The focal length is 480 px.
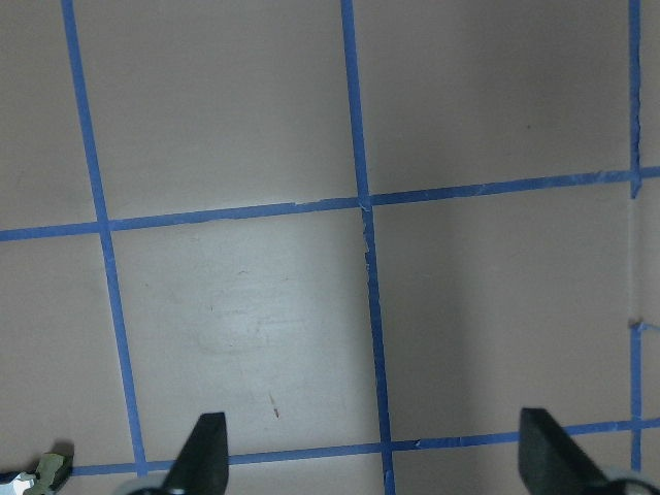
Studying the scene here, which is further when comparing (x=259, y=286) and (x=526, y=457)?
(x=259, y=286)

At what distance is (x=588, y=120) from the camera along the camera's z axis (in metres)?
0.420

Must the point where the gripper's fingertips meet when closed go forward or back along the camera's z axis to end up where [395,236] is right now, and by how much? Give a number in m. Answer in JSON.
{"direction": "forward", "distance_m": 0.276}

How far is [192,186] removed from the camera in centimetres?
43.1

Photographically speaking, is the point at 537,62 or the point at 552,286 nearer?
the point at 537,62

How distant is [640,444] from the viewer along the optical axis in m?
0.461

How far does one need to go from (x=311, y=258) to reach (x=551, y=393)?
0.860 ft

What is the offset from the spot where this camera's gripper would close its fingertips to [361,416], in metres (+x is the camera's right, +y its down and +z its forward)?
(0.015, 0.103, 0.301)

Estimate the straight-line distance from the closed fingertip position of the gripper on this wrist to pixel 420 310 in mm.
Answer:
294

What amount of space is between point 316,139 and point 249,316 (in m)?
0.174

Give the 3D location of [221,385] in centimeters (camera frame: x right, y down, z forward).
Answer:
(-10.7, 13.0, 45.8)

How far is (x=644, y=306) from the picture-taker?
44.3cm

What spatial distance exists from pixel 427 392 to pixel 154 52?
0.396 metres

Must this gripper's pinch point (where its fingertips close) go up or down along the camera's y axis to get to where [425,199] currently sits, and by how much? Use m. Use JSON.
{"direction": "up", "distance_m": 0.102}

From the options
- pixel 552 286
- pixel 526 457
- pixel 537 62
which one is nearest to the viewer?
pixel 526 457

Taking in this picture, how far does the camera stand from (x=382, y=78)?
417mm

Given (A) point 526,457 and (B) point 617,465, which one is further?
(B) point 617,465

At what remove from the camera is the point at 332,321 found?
17.64 inches

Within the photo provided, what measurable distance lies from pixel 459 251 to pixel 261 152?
200 millimetres

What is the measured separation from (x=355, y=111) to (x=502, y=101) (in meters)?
0.129

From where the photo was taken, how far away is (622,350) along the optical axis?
449 millimetres

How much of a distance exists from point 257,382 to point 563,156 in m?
0.349

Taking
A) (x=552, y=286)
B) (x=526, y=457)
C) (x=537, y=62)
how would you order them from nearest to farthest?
(x=526, y=457), (x=537, y=62), (x=552, y=286)

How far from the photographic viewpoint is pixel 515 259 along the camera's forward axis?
1.438 feet

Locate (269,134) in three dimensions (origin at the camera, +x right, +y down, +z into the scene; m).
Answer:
(-0.056, -0.102, 0.425)

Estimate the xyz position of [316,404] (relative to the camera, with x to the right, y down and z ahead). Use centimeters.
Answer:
(-1.6, 14.9, 46.0)

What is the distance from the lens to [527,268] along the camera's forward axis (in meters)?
0.439
